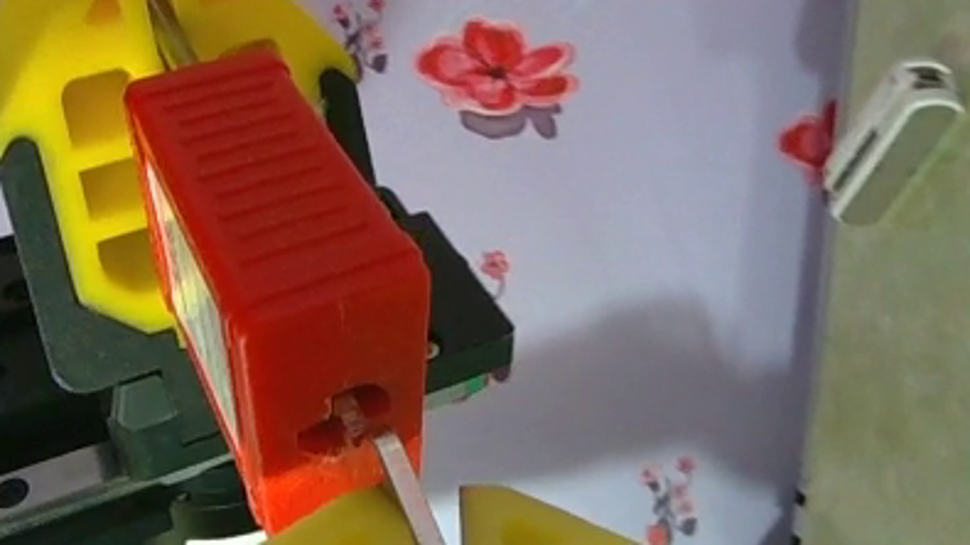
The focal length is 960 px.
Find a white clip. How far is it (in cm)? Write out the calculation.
Pixel: (892, 133)
Edge pixels: (833, 214), (944, 67)
Size in the image = √((944 - 833)² + (214 - 67)²) = 184 px
True size ≈ 10.2 cm
Distance from the camera = focal length · true size / size in the image = 960 · 10.2 / 184 = 53.2 cm
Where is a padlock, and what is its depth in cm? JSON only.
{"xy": [278, 273], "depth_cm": 8.5}
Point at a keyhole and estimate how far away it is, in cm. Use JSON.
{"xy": [347, 421], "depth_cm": 9.1}
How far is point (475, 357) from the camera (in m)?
0.17
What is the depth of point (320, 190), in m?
0.09
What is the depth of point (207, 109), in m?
0.10
